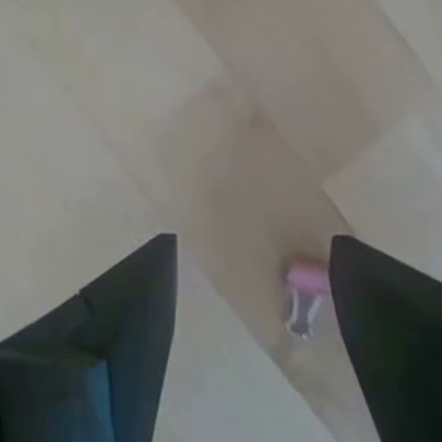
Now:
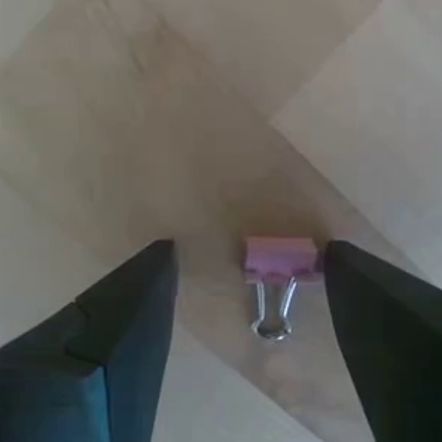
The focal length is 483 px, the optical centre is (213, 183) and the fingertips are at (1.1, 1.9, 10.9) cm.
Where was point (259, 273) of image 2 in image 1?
[296, 285]
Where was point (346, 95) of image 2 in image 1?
[374, 178]
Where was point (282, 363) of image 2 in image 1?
[303, 356]
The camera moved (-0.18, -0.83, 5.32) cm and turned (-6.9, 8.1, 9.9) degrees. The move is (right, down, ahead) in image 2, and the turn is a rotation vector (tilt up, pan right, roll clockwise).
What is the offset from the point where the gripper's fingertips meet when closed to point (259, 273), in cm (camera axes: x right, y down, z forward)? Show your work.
Same point in image 1: (296, 285)
Lens distortion: small
Without the rotation = (296, 285) rotated by (6.9, -8.1, -9.9) degrees = (237, 215)
Parallax in y = 215 - 273 = -58 px
Pixels from centre = 215 - 183 = 32 px
Depth = (focal length × move down - pixels from centre × move ahead) / parallax = (483 × (-0.83) - 32 × 5.32) / (-58) = (-400.89 - 170.24) / (-58) = -571.13 / (-58) = 9.8 cm
Right of the camera = (x - centre x) × depth / focal length = (259 - 213) × 9.8 / 483 = 0.9 cm
Down from the camera = (y - centre y) × depth / focal length = (273 - 183) × 9.8 / 483 = 1.8 cm
Offset = (right, down, depth) - fingertips = (0.9, 1.8, 9.8) - (1.1, 1.9, 10.9) = (-0.2, -0.1, -1.1) cm
Is that point where the fingertips would close? yes
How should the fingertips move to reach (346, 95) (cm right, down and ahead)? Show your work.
Same point in image 1: (374, 178)
Lens distortion: small
Without the rotation = (374, 178) rotated by (6.9, -8.1, -9.9) degrees = (295, 100)
Parallax in x = 295 - 346 = -51 px
Pixels from centre = 295 - 213 = 82 px
Depth = (focal length × move right - pixels from centre × move ahead) / parallax = (483 × (-0.18) - 82 × 5.32) / (-51) = (-86.94 - 436.24) / (-51) = -523.18 / (-51) = 10.3 cm
Right of the camera = (x - centre x) × depth / focal length = (346 - 213) × 10.3 / 483 = 2.8 cm
Down from the camera = (y - centre y) × depth / focal length = (95 - 183) × 10.3 / 483 = -1.9 cm
Offset = (right, down, depth) - fingertips = (2.8, -1.9, 10.3) - (1.1, 1.9, 10.9) = (1.7, -3.8, -0.6) cm
Is that point where the fingertips would close? no
